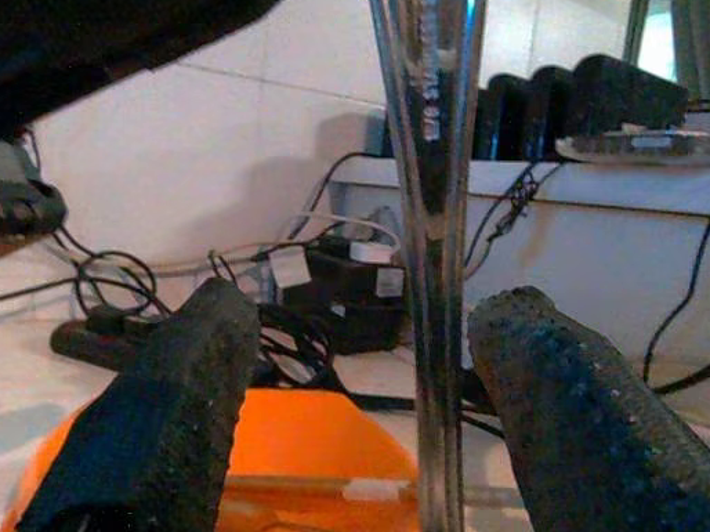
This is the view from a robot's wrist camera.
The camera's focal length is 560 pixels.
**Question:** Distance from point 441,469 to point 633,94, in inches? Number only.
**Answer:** 24.1

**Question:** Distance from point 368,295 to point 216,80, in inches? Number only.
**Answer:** 14.0

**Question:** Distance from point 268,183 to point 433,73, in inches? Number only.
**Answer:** 29.3

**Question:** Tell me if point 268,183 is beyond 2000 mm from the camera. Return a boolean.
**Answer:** false

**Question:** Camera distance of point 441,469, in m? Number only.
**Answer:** 0.092

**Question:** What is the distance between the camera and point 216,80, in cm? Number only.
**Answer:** 73.3

